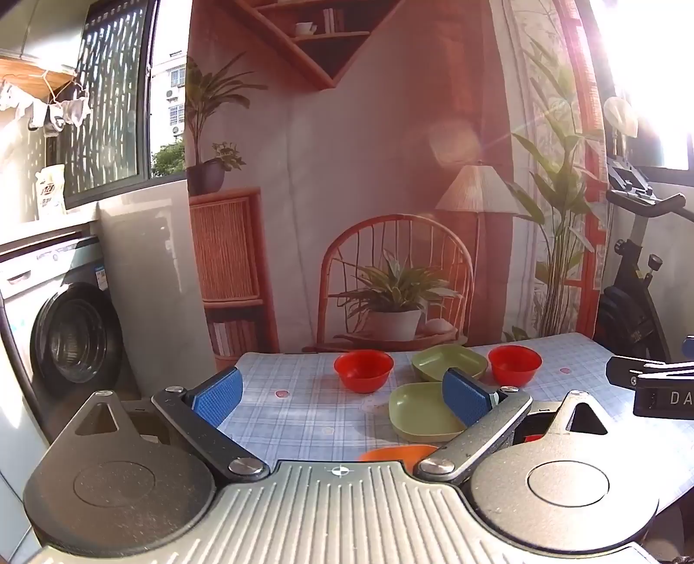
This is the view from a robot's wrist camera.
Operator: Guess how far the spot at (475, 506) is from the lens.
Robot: Approx. 4.7 centimetres
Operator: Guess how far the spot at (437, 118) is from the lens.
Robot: Approx. 70.3 centimetres
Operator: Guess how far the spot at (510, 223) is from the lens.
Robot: Approx. 78.1 centimetres
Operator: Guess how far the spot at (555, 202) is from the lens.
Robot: Approx. 75.6 centimetres
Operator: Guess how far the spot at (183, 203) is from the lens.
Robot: Approx. 113.5 centimetres
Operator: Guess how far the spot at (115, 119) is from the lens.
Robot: Approx. 124.8 centimetres
